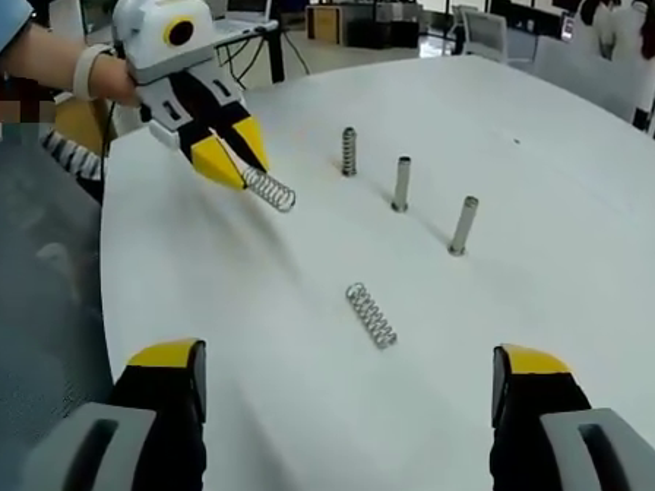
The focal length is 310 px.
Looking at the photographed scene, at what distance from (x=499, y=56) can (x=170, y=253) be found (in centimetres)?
260.6

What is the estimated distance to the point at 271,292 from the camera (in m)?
0.25

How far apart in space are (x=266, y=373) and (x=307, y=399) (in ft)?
0.11

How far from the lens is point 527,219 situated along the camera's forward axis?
0.946 ft

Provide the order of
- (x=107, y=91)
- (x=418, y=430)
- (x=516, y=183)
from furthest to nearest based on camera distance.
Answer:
(x=516, y=183), (x=107, y=91), (x=418, y=430)

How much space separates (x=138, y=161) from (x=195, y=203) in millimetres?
197

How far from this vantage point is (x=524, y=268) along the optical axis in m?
0.24

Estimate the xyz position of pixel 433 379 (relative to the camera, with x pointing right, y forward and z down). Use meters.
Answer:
(0.070, 0.188, 0.092)

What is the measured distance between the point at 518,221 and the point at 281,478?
31.8 centimetres

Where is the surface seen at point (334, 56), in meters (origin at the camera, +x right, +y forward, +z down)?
(0.069, 3.798, -2.661)

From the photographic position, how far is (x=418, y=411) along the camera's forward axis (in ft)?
0.57

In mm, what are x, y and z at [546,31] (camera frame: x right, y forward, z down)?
(3233, 2894, -3091)

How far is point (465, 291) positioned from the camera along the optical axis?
235 mm

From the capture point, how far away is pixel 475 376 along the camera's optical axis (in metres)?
0.18

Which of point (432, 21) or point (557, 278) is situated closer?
point (557, 278)

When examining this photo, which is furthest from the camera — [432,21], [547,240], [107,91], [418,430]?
[432,21]

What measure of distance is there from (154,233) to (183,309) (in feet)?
0.38

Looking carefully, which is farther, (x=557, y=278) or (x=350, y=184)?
(x=350, y=184)

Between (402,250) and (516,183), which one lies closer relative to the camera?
(402,250)

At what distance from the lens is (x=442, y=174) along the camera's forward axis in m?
0.35

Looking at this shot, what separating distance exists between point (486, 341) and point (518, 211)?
17.3cm

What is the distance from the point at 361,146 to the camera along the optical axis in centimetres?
40.4

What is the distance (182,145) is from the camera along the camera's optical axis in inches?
8.22
